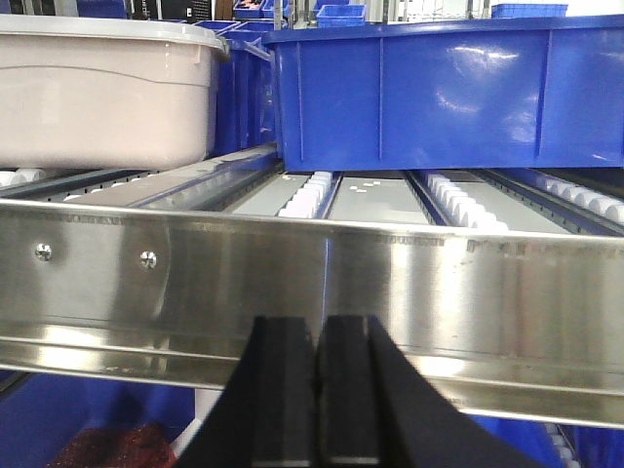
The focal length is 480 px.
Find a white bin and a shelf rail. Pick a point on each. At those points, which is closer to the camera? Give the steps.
White bin: pixel (97, 93), depth ≈ 49.5 cm
Shelf rail: pixel (409, 283), depth ≈ 22.9 cm
Depths: 22.9 < 49.5
Closer: shelf rail
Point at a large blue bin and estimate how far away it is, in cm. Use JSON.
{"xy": [448, 89], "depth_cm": 56.6}
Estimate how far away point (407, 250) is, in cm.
22.6
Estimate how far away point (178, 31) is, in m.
0.476
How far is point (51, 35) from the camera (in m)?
0.464
